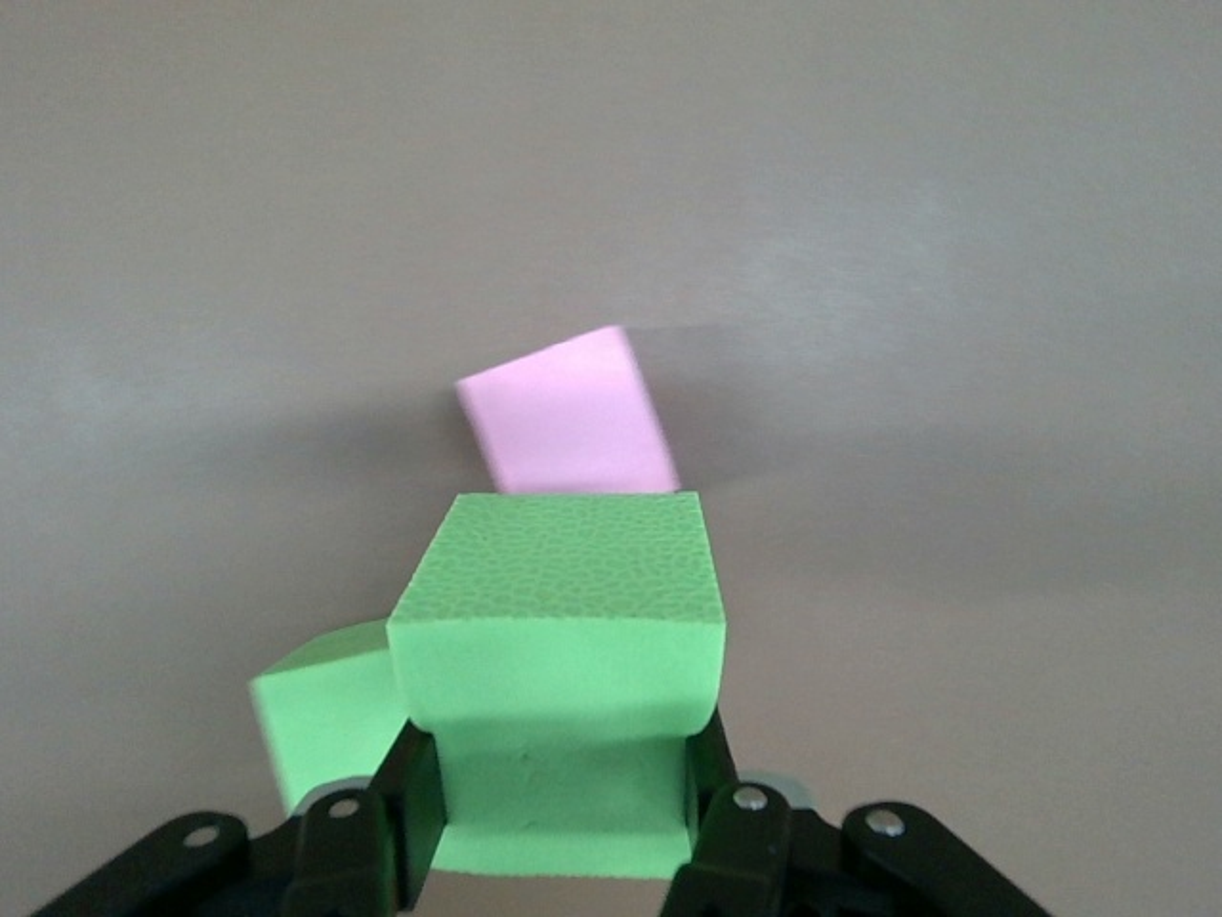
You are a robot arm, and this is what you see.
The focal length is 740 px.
Q1. Would the pale pink block at 562,419 need a longer hook than the green block at 558,621 to pull it in to the camera?
A1. yes

Q2. A time-of-flight sensor at the camera times light round trips. Which gives the shorter round trip: the pale pink block at 562,419 or the green block at 558,621?
A2. the green block

